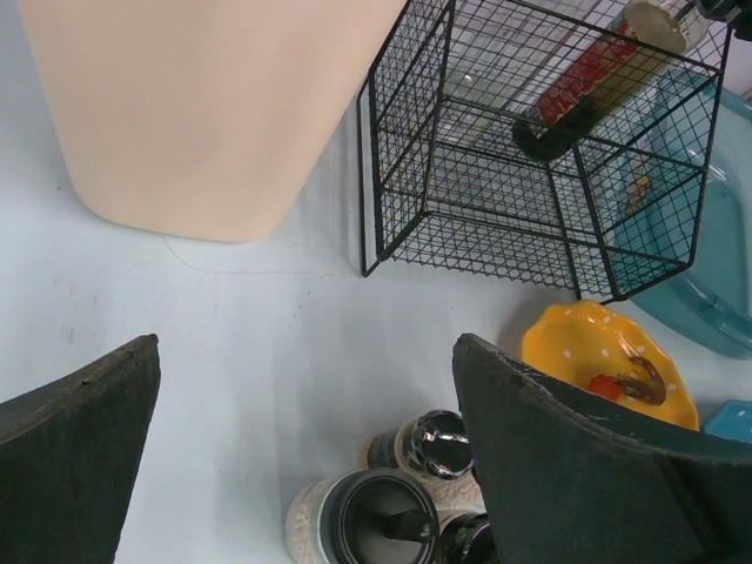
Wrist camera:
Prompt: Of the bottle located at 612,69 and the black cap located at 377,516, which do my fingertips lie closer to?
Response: black cap

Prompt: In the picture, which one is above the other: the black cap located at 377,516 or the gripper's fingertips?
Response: the gripper's fingertips

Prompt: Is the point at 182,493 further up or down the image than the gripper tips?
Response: down

